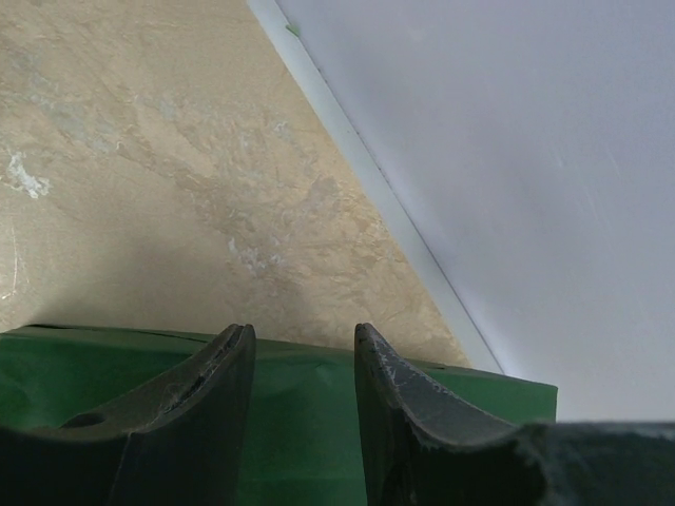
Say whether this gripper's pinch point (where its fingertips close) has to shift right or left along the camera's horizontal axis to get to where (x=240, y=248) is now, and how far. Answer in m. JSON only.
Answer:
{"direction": "left", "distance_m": 0.038}

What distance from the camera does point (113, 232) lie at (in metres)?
0.201

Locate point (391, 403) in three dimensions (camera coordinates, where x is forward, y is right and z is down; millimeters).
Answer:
(82, 10, 27)

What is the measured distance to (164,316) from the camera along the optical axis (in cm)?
21.2

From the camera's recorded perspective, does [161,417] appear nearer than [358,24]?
Yes

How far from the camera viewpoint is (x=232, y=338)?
12.4cm

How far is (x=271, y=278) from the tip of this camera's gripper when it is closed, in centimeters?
9.5

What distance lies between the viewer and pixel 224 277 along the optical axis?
0.742ft

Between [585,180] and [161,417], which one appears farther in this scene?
[585,180]

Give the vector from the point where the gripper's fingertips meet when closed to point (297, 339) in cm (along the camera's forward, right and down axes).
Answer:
(9.9, -1.1, 2.2)

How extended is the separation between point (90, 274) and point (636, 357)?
0.891 feet

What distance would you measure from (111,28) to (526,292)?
10.08 inches

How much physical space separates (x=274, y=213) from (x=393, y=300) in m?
0.093

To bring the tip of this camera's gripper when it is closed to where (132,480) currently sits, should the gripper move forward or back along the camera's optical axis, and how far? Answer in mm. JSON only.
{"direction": "back", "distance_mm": 94}

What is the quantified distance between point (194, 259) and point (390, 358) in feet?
0.453

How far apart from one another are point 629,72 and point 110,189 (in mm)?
208

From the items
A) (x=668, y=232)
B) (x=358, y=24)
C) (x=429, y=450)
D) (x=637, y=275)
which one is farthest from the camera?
(x=358, y=24)

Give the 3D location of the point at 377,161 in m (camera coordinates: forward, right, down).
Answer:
(0.288, 0.025, -0.057)

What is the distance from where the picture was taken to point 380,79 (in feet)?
0.801

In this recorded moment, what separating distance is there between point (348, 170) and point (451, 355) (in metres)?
0.142

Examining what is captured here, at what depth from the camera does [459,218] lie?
272 mm

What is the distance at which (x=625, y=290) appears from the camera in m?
0.216

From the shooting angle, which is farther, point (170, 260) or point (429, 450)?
point (170, 260)

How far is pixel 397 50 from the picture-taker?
0.223m

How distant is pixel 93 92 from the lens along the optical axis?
7.74 inches

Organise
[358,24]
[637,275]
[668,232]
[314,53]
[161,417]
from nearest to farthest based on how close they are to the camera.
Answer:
1. [161,417]
2. [668,232]
3. [637,275]
4. [358,24]
5. [314,53]

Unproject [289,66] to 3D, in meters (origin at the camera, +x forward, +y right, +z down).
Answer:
(0.249, -0.027, -0.102)
